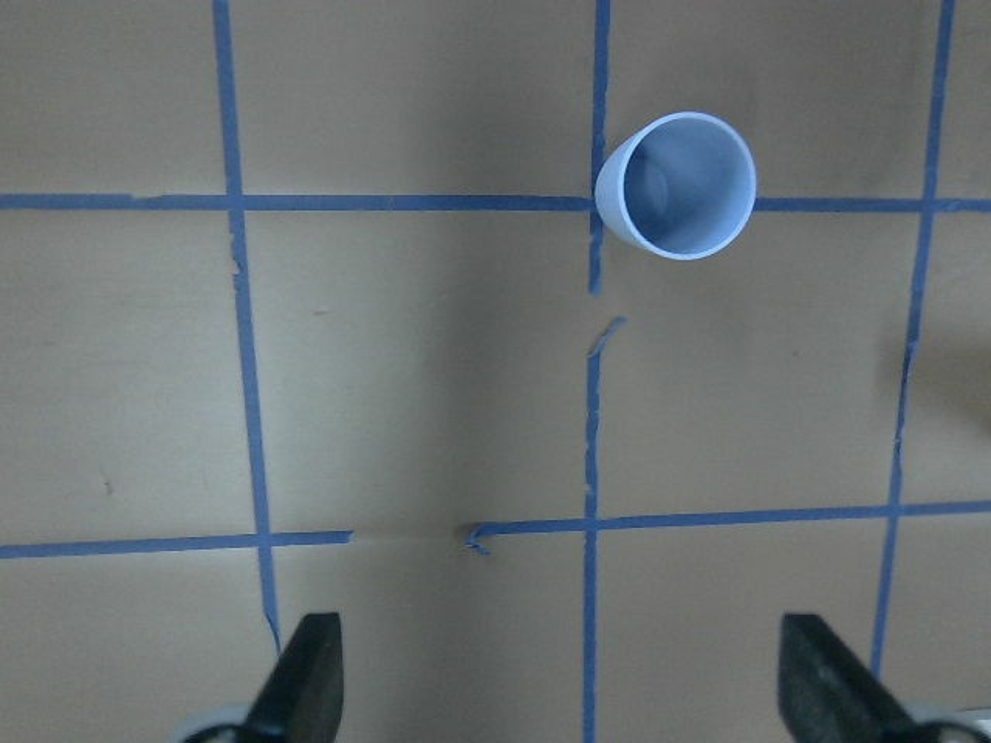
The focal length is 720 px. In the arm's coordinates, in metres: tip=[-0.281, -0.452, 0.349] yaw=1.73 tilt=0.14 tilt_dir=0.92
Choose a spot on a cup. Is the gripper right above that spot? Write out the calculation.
Cup: at (675, 189)
Going straight down, the gripper lands at: (469, 354)
Offset right in the image ≈ 0.142 m
Offset up in the image ≈ 0.110 m
Image right, in the arm's axes = (cos(yaw), sin(yaw)) = (cos(1.73), sin(1.73)) = (-0.159, 0.987)
Image up, in the arm's axes = (-sin(yaw), cos(yaw)) = (-0.987, -0.159)
Move = offset right × image right + offset up × image up = 0.142 × (-0.159, 0.987) + 0.110 × (-0.987, -0.159) = (-0.131, 0.123) m
New position = tip + move = (-0.281, -0.452) + (-0.131, 0.123) = (-0.412, -0.329) m
Length of the move = √((-0.131)² + 0.123²) = 0.180 m
Lined up (within 0.02 m)? 0.180 ≥ 0.02, so no
